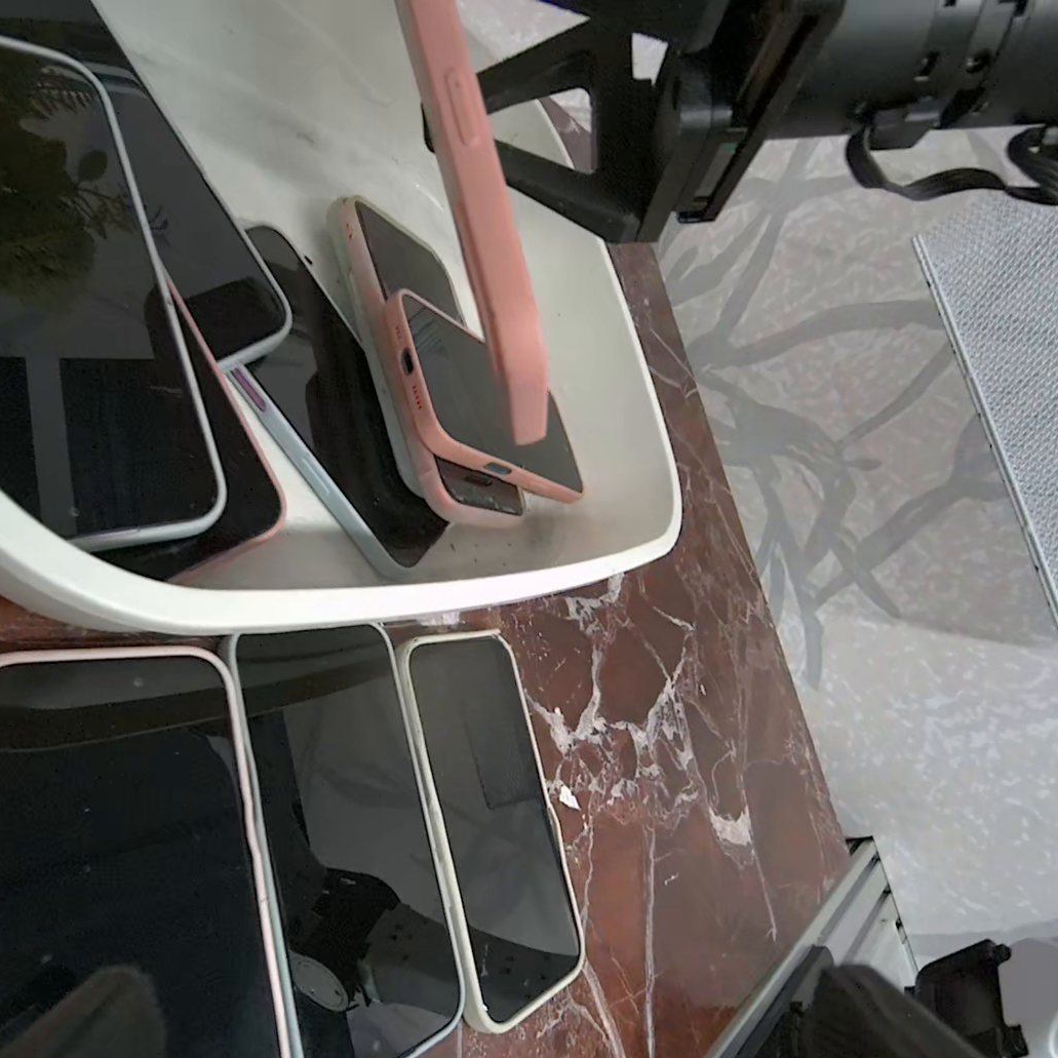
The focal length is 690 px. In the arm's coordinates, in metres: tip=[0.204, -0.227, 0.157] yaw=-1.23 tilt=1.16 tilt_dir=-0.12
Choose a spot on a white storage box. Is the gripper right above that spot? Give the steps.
White storage box: at (283, 87)
Going straight down, the gripper lands at: (86, 1006)
Offset right in the image ≈ -0.014 m (measured in the arm's xy plane; from this camera angle, the point appears right of the landing spot)
Offset up in the image ≈ 0.369 m
Image right, in the arm's axes = (cos(yaw), sin(yaw)) = (cos(-1.23), sin(-1.23)) = (0.334, -0.942)
Image up, in the arm's axes = (-sin(yaw), cos(yaw)) = (0.942, 0.334)
Move = offset right × image right + offset up × image up = -0.014 × (0.334, -0.942) + 0.369 × (0.942, 0.334) = (0.343, 0.136) m
New position = tip + move = (0.204, -0.227) + (0.343, 0.136) = (0.547, -0.091) m
Length of the move = √(0.343² + 0.136²) = 0.369 m
Lined up (within 0.02 m)? 0.369 ≥ 0.02, so no
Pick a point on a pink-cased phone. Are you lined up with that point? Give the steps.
Pink-cased phone: at (496, 245)
Going straight down, the gripper lands at: (86, 1006)
Offset right in the image ≈ -0.003 m
Offset up in the image ≈ 0.141 m
Image right, in the arm's axes = (cos(yaw), sin(yaw)) = (cos(-1.23), sin(-1.23)) = (0.334, -0.942)
Image up, in the arm's axes = (-sin(yaw), cos(yaw)) = (0.942, 0.334)
Move = offset right × image right + offset up × image up = -0.003 × (0.334, -0.942) + 0.141 × (0.942, 0.334) = (0.132, 0.050) m
New position = tip + move = (0.204, -0.227) + (0.132, 0.050) = (0.336, -0.177) m
Length of the move = √(0.132² + 0.050²) = 0.141 m
Lined up (within 0.02 m)? 0.141 ≥ 0.02, so no
